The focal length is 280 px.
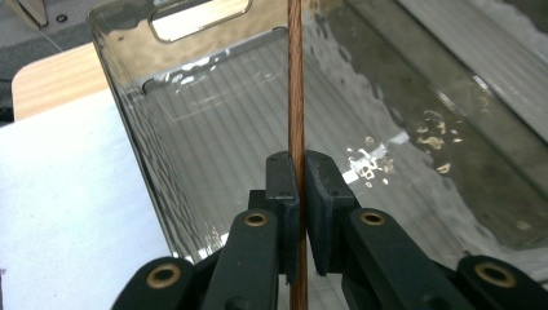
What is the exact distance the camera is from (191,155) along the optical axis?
21.9cm

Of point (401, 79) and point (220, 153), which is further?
point (220, 153)

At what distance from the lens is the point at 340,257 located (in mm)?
75

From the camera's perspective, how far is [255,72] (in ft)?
0.83

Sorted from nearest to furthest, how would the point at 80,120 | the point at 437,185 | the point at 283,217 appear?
the point at 283,217, the point at 437,185, the point at 80,120

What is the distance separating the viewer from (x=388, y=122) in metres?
0.21

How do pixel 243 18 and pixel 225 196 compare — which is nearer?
pixel 225 196

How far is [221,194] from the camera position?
204mm

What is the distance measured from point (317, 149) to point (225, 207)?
82 millimetres

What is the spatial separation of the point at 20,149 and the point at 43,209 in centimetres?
6.7

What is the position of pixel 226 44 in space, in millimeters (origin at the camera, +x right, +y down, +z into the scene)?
(-43, -104, 264)

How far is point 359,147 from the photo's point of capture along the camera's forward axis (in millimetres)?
215

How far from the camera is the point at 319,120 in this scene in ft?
0.75

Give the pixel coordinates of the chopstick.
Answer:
(296, 78)

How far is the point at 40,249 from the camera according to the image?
0.20 meters

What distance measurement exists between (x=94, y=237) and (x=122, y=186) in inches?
1.56

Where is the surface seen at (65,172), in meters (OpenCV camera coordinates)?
(-0.166, 0.014, 0.223)

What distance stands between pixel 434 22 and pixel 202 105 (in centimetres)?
23.9
